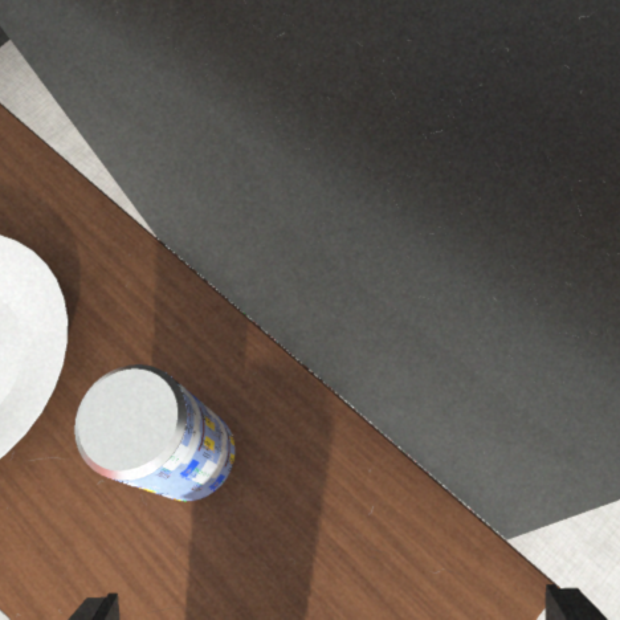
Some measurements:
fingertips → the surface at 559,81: 18.4 cm
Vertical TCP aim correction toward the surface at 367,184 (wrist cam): up
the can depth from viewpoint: 36.8 cm
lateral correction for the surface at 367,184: right
